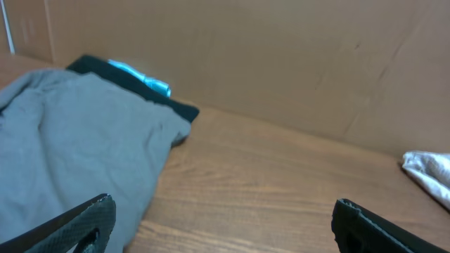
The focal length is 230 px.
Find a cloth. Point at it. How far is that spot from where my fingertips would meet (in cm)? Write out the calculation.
Where the fingertips would meet: at (224, 208), depth ≈ 9.5 cm
Cloth: at (88, 64), depth ≈ 53.1 cm
Forward = object depth − fingertip depth = 53.1 − 9.5 = 43.6 cm
Right of the fingertips ≈ -32.3 cm
Down from the fingertips ≈ -18.2 cm
Straight-line distance = √(forward² + right² + down²) = √(43.6² + (-32.3)² + (-18.2)²) = 57.2 cm
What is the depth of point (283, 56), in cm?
54.6
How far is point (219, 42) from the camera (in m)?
0.535
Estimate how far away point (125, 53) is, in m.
0.562
